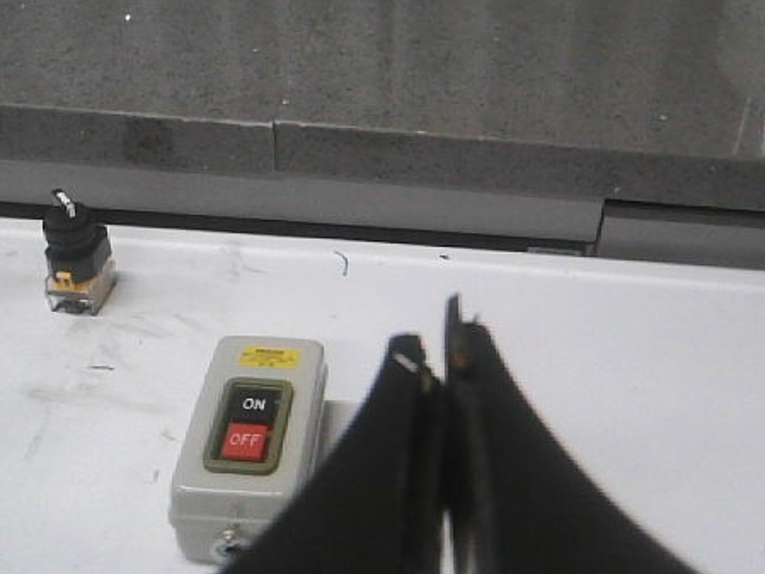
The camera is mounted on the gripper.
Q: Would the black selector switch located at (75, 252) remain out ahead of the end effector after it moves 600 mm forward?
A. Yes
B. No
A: B
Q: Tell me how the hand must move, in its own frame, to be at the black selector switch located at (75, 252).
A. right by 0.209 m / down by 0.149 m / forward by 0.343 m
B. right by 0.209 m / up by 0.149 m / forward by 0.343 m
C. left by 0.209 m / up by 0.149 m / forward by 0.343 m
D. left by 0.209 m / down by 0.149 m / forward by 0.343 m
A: D
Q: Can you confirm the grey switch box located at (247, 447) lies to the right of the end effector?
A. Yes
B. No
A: B
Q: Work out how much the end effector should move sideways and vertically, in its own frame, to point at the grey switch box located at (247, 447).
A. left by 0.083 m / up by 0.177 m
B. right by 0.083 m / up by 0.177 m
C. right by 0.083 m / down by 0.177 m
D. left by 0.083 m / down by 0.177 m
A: D
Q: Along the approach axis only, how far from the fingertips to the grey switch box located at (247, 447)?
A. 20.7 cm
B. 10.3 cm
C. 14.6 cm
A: A
